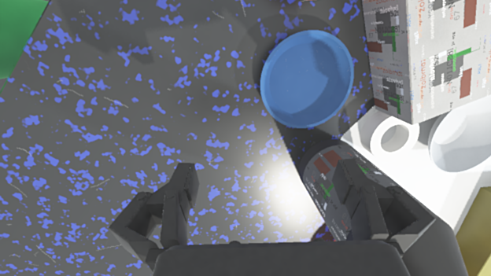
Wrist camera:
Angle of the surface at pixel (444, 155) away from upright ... 49 deg
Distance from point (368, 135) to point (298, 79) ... 3.8 inches
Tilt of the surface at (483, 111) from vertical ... 49 deg
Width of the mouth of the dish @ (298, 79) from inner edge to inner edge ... 3.2 inches
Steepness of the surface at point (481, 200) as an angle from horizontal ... 90 deg
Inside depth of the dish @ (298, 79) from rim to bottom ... 0.4 inches
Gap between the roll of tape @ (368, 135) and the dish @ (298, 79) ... 1.7 inches
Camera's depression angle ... 65 deg
